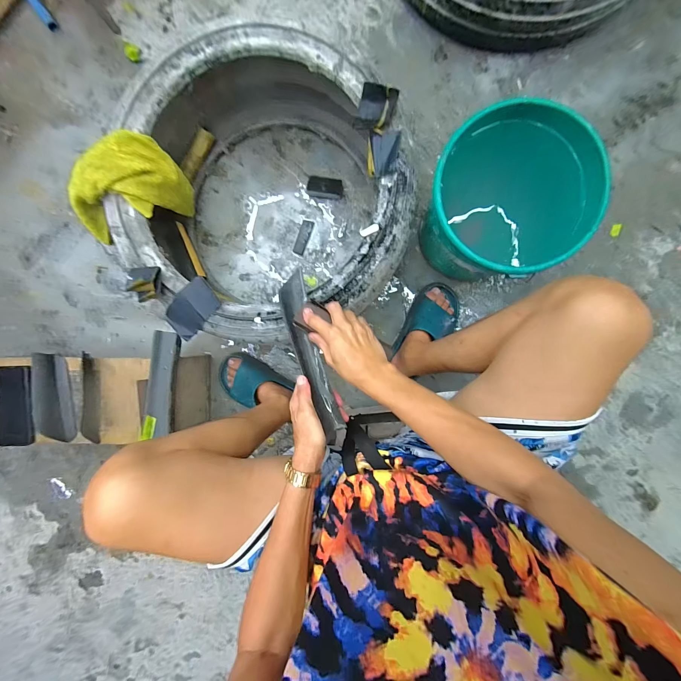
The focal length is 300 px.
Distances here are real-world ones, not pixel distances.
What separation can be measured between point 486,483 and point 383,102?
60.1 centimetres

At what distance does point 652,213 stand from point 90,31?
4.763 feet

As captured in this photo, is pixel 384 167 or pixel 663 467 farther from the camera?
pixel 663 467

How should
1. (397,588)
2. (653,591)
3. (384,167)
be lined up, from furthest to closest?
(384,167) > (397,588) > (653,591)

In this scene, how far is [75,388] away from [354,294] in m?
0.60

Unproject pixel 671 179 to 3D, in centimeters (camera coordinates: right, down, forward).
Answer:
(78.7, -38.4, 71.7)

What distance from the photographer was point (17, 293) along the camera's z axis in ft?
2.63

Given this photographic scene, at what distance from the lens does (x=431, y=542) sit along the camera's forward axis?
1.003ft

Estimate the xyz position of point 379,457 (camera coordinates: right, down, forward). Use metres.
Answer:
(0.058, 0.175, 0.452)

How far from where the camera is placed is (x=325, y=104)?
69.9 cm

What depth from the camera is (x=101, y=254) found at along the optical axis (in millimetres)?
794

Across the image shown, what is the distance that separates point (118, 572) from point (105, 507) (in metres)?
0.75

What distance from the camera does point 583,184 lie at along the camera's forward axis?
1.662 feet

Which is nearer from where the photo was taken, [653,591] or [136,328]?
[653,591]

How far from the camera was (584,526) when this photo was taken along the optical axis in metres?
0.24

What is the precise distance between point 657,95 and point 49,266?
1.56 m

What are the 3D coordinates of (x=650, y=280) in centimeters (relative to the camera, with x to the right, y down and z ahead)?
(74.1, -14.5, 71.9)

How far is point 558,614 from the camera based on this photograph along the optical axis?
21.6 centimetres

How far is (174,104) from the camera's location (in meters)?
0.68

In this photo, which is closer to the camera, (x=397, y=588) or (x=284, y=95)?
(x=397, y=588)

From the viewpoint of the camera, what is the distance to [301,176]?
0.76 m

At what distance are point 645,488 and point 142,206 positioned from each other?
1274 millimetres

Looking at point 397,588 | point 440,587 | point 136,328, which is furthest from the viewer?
point 136,328
